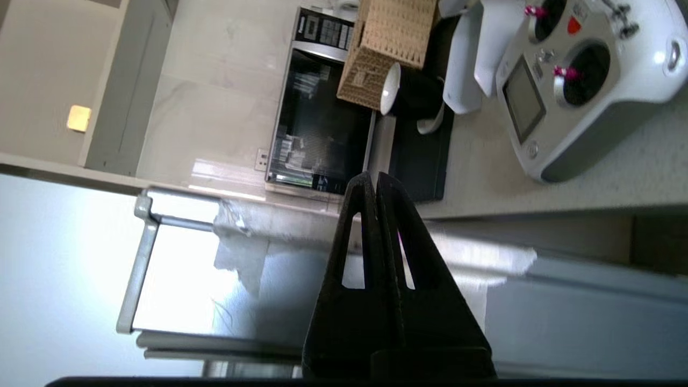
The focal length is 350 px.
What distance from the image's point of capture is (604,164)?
31.8 cm

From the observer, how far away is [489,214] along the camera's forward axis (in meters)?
0.466

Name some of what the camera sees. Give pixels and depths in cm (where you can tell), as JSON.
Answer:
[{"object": "white remote controller", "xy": [586, 81], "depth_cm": 30.5}, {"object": "microwave", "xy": [317, 123]}, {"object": "wicker basket", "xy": [387, 49]}]

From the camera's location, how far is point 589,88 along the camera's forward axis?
0.299m

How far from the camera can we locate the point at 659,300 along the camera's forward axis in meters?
0.231

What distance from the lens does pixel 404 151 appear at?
2.530 ft

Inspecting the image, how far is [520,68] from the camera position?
385 mm

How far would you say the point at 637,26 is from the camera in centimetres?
25.6
